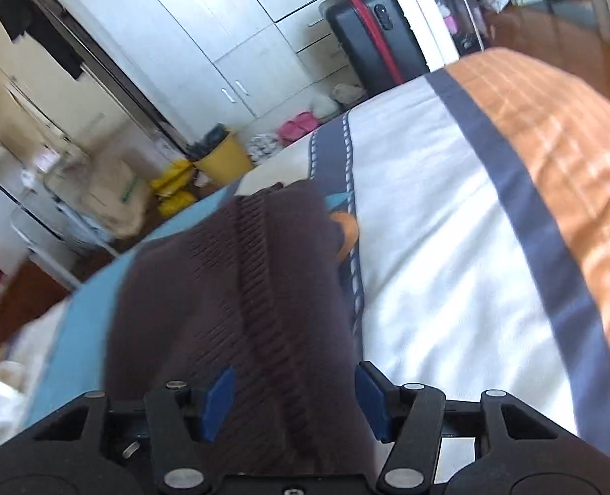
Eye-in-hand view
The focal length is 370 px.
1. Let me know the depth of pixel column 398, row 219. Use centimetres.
Roughly 31.8 centimetres from the viewpoint.
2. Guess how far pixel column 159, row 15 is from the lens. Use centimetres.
Roughly 142.1 centimetres.
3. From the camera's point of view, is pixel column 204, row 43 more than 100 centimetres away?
Yep
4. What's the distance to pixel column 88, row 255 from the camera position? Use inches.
73.4 inches, roughly.
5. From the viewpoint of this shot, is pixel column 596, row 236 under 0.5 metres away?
Yep
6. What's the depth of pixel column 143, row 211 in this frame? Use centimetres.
Roughly 168.0 centimetres from the viewpoint.
